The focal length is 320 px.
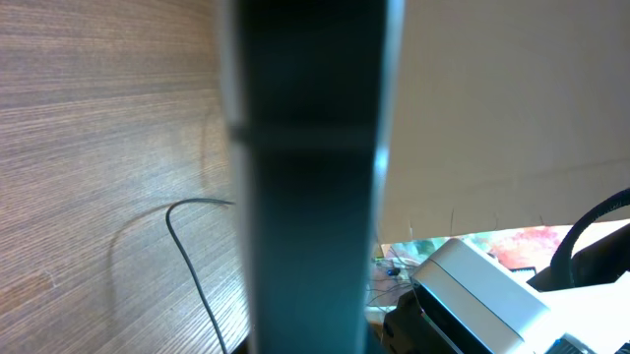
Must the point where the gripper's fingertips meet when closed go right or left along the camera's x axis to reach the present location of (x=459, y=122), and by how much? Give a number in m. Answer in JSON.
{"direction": "right", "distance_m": 0.354}

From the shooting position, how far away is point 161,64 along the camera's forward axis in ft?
1.392

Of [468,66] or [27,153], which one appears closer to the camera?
[27,153]

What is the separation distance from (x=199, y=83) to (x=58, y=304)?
0.324 metres

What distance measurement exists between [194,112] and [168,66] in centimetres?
6.9

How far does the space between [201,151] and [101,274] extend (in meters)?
0.199

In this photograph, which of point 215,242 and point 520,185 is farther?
point 520,185

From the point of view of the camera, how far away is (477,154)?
79.1 centimetres

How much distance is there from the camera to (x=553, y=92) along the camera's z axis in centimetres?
69.5

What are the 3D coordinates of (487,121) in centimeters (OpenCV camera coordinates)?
(41.1, -13.6, 75.9)

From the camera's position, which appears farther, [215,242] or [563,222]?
[563,222]

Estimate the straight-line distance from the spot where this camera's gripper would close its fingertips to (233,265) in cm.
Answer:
40.2

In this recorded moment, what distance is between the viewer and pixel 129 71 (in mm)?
382

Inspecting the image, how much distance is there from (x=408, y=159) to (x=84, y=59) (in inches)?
28.49

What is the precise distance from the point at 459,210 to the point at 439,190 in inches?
3.11

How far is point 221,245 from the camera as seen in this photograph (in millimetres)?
455

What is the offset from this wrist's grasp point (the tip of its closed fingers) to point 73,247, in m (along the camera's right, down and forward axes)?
(-0.229, 0.032, 0.204)

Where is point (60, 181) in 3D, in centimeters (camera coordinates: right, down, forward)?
(-24.2, 0.3, 30.0)

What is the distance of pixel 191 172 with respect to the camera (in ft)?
1.418

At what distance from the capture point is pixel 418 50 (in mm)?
777

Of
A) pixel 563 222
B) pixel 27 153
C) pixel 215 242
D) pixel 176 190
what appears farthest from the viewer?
pixel 563 222

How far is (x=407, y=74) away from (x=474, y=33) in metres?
0.169

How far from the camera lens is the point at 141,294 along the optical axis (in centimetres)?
34.5

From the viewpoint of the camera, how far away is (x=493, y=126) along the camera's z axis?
75.7cm

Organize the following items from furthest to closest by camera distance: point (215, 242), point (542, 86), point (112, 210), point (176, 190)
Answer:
point (542, 86) > point (215, 242) > point (176, 190) > point (112, 210)

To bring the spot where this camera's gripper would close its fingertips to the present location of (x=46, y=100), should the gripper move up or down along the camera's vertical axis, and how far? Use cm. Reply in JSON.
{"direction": "up", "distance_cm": 10.8}

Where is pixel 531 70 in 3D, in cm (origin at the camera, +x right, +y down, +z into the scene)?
(47.6, -23.9, 69.9)
